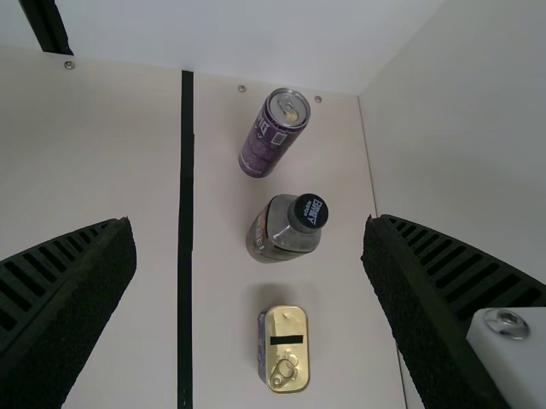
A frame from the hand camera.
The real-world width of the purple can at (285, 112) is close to 5.3 centimetres.
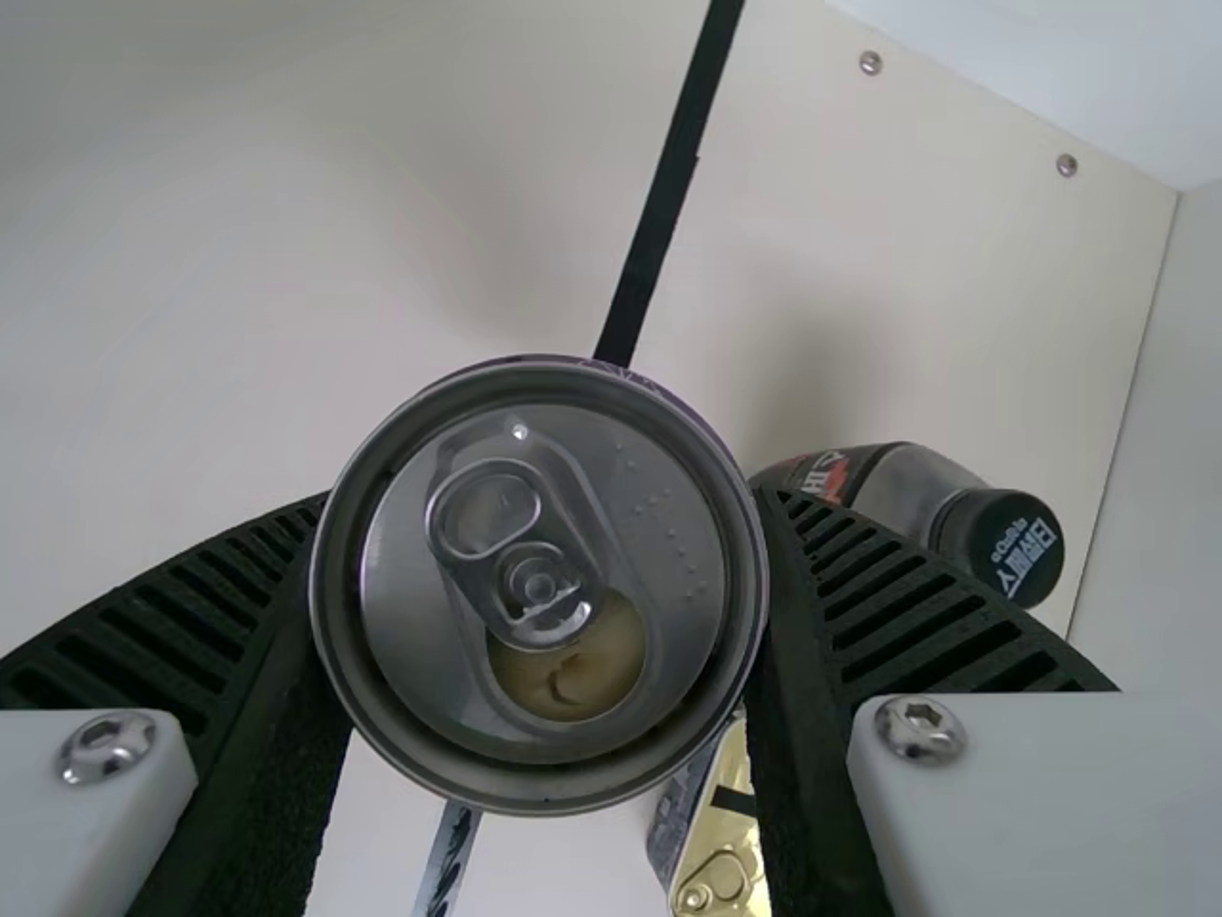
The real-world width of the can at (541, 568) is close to 5.5 centimetres.
